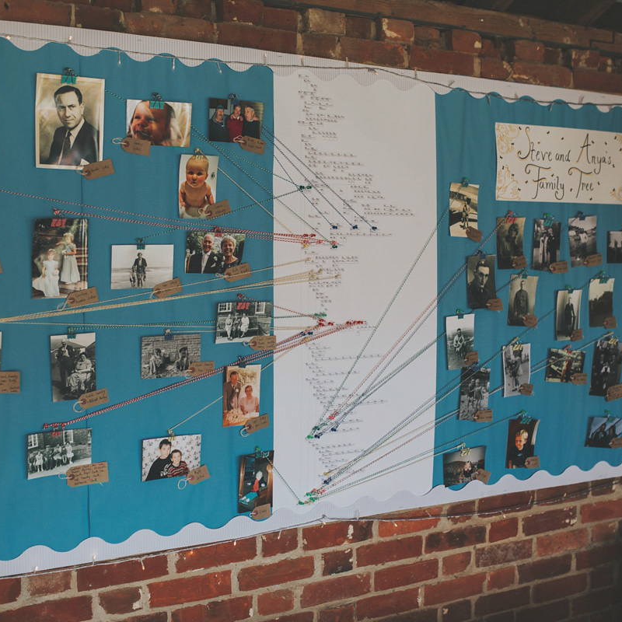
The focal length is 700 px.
The depth at the black and white photograph at pixel (x=68, y=121) is 1.47 m.
Depth-wise, of the handwritten sign at pixel (x=564, y=164) and the photo of girl in dress at pixel (x=59, y=256), the nearer is the photo of girl in dress.
In the real scene, the handwritten sign at pixel (x=564, y=164) and the spot at (x=151, y=484) are separated by 1.37 m, point to point.
Measured in 3D, the distance from the black and white photograph at pixel (x=68, y=121) to the photo of girl in dress at pixel (x=59, y=256) is 0.29 m.
